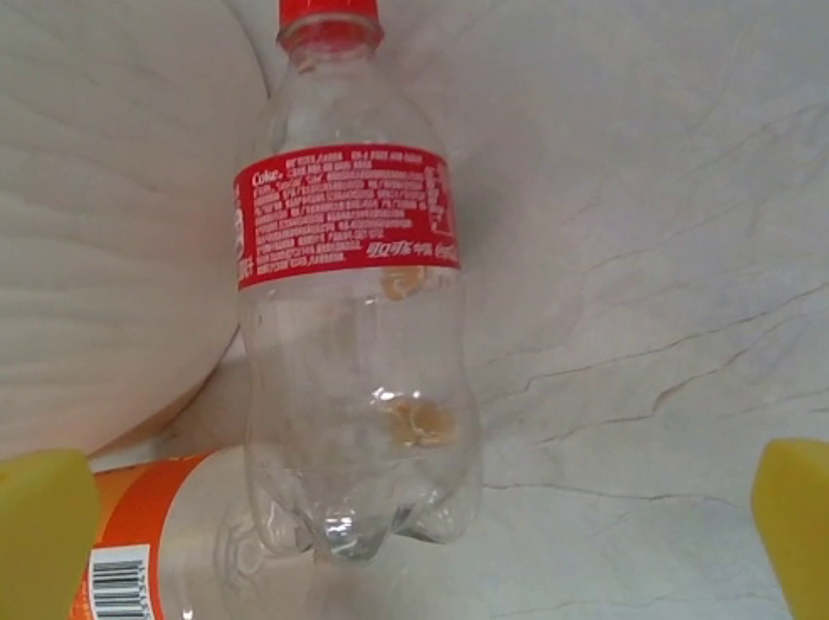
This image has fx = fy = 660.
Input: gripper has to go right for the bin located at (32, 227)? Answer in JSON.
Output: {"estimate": false}
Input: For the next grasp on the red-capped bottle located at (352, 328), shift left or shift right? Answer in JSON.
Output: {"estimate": "left"}
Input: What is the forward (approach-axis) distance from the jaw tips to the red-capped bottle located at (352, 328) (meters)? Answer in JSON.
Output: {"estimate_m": 0.070}
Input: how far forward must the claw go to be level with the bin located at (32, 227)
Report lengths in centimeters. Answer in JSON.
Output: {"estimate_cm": 7.1}
